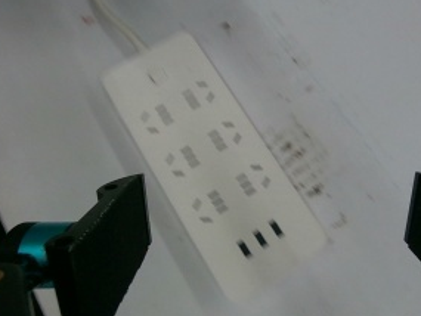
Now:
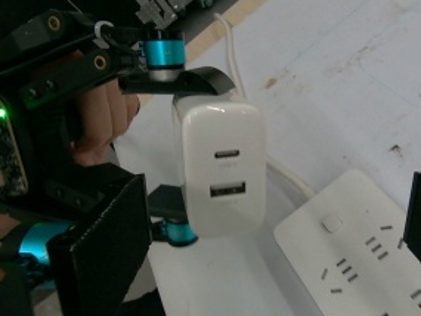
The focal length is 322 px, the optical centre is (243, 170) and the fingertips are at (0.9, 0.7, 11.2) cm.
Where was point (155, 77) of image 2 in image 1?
out of view
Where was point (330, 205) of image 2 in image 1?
[158, 61]
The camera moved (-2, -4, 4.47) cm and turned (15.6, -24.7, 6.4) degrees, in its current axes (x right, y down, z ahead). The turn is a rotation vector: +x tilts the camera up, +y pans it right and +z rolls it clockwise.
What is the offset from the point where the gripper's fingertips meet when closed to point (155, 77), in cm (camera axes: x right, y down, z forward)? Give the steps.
Match in image 1: out of view, so can't triangulate
Estimated depth: about 12.0 cm
Right of the camera = (x - centre x) * depth / focal length = (155 - 243) * 12.0 / 322 = -3.3 cm
Down from the camera = (y - centre y) * depth / focal length = (77 - 170) * 12.0 / 322 = -3.5 cm
Offset = (right, down, depth) - fingertips = (-3.3, -3.5, 12.0) - (0.9, 0.7, 11.2) = (-4.2, -4.2, 0.8) cm
Between the fingers? no
